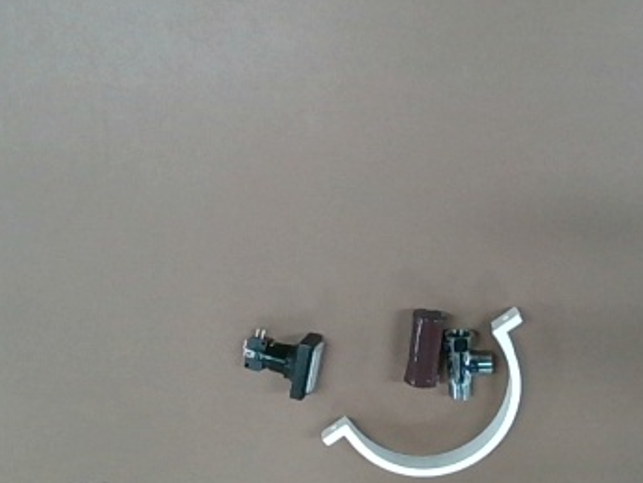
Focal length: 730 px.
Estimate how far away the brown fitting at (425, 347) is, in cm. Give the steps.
True span ≈ 6.3 cm
Edges: (419, 385), (431, 312)
Span in the image = √((431 - 419)² + (385 - 312)²) = 74 px
Distance from the camera = focal length × true span / span in the image = 730 × 6.3 / 74 = 62.1 cm
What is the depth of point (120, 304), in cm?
62.0
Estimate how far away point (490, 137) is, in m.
0.584
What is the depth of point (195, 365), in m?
0.629
